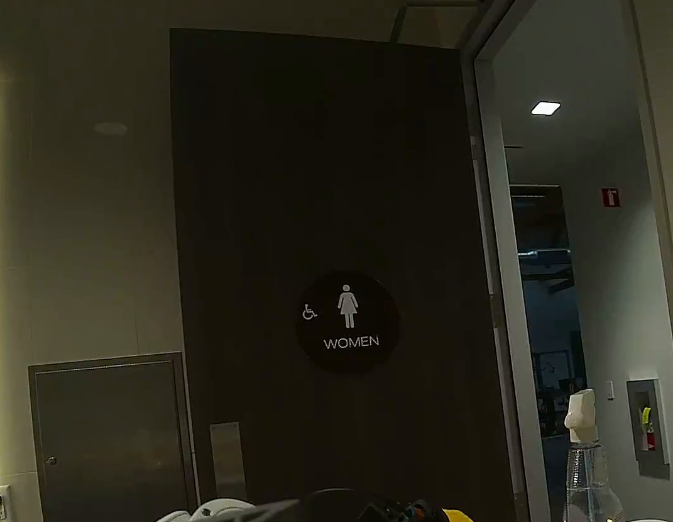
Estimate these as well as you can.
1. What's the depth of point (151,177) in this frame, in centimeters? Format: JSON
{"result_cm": 198.0}
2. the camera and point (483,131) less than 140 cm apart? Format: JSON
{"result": false}
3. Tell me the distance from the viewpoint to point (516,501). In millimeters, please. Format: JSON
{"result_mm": 1787}
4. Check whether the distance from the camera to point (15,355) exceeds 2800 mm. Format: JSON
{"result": false}
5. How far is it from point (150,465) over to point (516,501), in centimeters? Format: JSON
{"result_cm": 110.1}
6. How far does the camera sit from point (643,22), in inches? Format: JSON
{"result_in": 43.2}
